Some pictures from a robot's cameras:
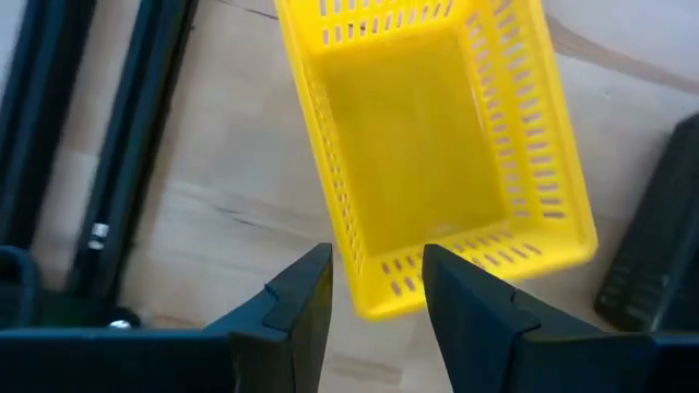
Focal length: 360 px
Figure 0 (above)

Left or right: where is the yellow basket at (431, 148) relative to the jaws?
right

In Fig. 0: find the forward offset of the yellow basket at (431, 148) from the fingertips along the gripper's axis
11.2 centimeters

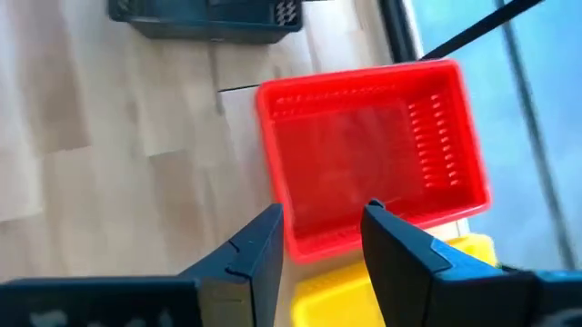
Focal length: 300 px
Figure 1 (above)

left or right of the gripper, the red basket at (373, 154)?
right

